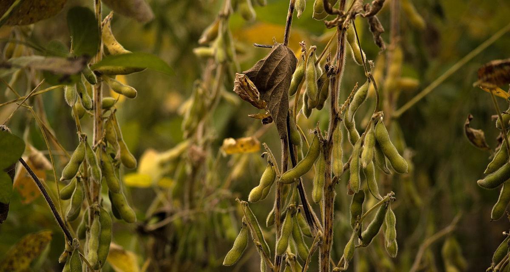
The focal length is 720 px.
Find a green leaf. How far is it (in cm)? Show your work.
Location: (135, 62)
Endpoints: (94, 64), (171, 68)
Span in the image = √((171 - 94)² + (68 - 64)²) = 77 px
True span ≈ 6.4 cm
Distance from the camera = focal length × true span / span in the image = 720 × 6.4 / 77 = 59.8 cm
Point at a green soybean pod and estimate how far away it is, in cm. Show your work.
Location: (104, 238)
Endpoints: (100, 268), (105, 210)
Span in the image = √((105 - 100)² + (268 - 210)²) = 58 px
True span ≈ 4.9 cm
Distance from the camera = focal length × true span / span in the image = 720 × 4.9 / 58 = 60.8 cm
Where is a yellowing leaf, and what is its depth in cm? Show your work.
Location: (240, 145)
Endpoints: (221, 146), (259, 144)
Span in the image = √((259 - 221)² + (146 - 144)²) = 38 px
True span ≈ 3.9 cm
Distance from the camera = focal length × true span / span in the image = 720 × 3.9 / 38 = 73.9 cm
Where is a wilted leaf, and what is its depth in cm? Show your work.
Location: (275, 82)
Endpoints: (273, 45), (280, 137)
Span in the image = √((280 - 273)² + (137 - 45)²) = 92 px
True span ≈ 7.0 cm
Distance from the camera = focal length × true span / span in the image = 720 × 7.0 / 92 = 54.8 cm
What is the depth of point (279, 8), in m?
0.885
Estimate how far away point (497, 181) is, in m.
0.572
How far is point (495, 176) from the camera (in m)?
0.572
